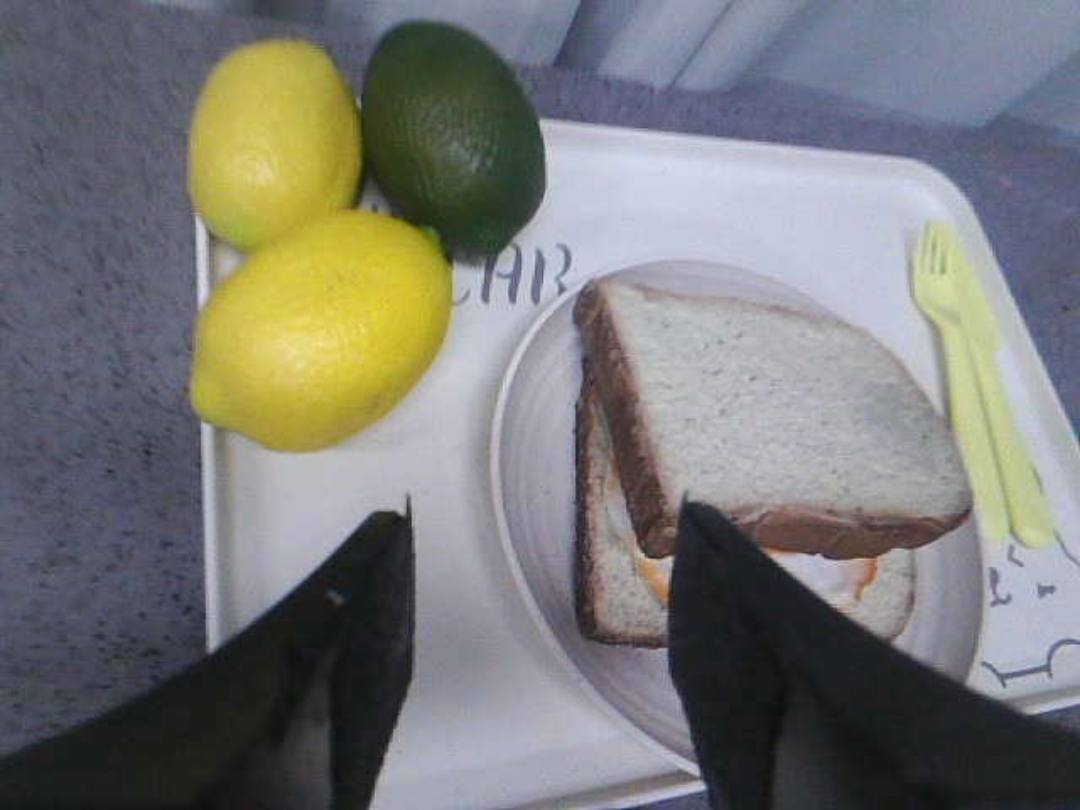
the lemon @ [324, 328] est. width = 8 cm
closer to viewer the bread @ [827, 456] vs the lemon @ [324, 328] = the lemon
